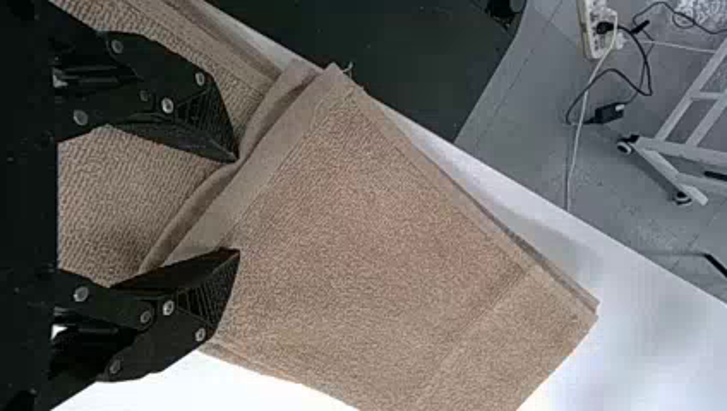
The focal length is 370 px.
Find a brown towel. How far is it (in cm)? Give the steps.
Position in the image: (400, 309)
Endpoints: (294, 379), (462, 193)
Apparent size = sqrt((462 - 294)^2 + (379 - 193)^2) = 251 px
Real size: about 16.2 cm
Depth = focal length * real size / apparent size = 370 * 16.2 / 251 = 23.9 cm
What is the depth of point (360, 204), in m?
0.224
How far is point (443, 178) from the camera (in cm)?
23.5
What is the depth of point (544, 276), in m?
0.279
